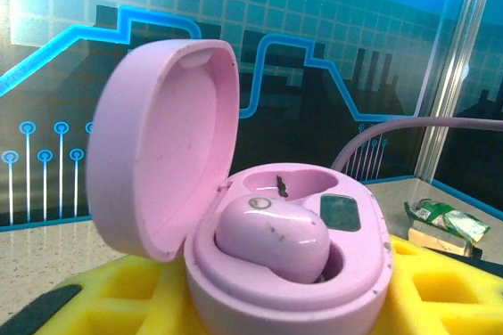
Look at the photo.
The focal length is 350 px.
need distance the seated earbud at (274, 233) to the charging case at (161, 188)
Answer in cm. ~3 centimetres
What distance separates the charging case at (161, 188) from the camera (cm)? ~7 centimetres
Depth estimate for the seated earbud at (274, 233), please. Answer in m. ~0.06 metres
